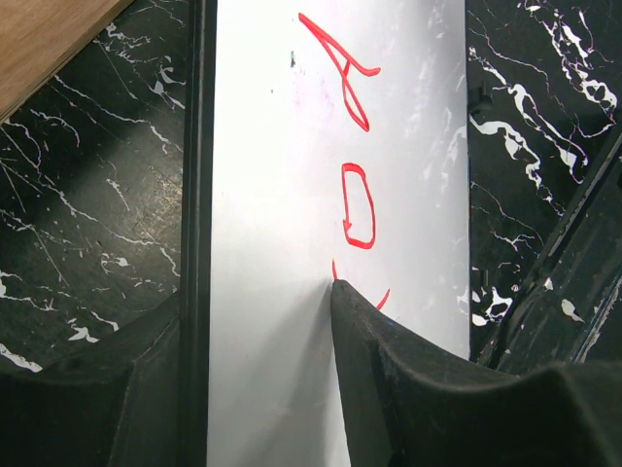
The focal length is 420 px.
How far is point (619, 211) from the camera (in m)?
0.397
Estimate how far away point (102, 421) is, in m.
0.054
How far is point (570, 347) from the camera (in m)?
0.377
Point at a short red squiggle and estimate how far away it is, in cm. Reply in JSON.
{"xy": [349, 167], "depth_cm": 16.2}
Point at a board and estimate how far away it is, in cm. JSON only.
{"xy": [5, 41], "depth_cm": 27.7}
